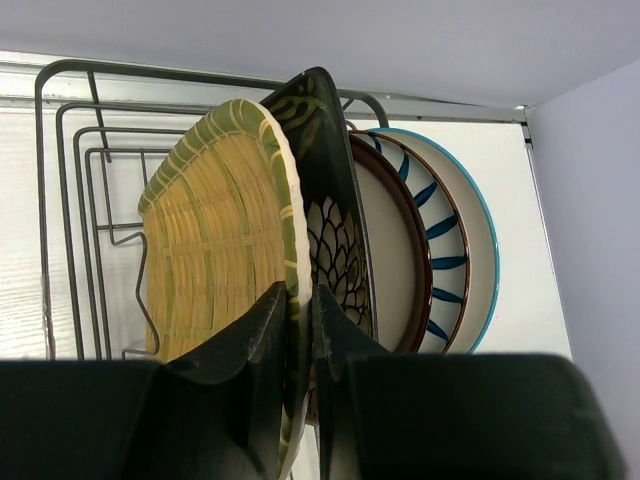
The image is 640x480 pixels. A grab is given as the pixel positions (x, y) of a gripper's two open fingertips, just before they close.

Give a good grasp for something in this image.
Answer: [[127, 121], [194, 68]]

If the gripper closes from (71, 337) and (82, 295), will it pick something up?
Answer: No

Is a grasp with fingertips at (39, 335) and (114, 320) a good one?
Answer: Yes

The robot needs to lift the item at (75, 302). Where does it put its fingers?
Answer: [[54, 319], [96, 313]]

